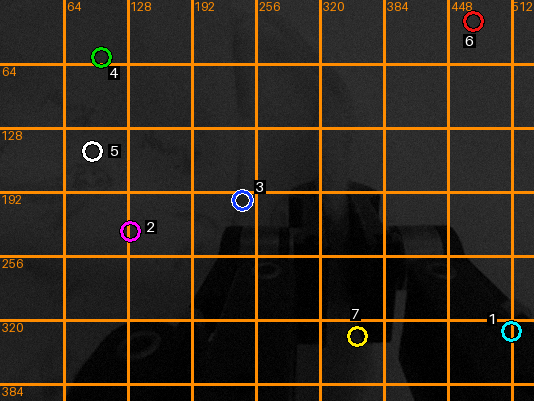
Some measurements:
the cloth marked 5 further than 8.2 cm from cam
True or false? true
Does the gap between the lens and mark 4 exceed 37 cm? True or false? false
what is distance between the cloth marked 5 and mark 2 roughly 4.5 cm
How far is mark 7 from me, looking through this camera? roughly 9.0 cm
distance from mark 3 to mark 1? roughly 8.4 cm
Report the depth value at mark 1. roughly 5.2 cm
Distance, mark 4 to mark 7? roughly 14.6 cm
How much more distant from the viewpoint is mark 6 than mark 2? roughly 6.5 cm
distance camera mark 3 roughly 12.0 cm
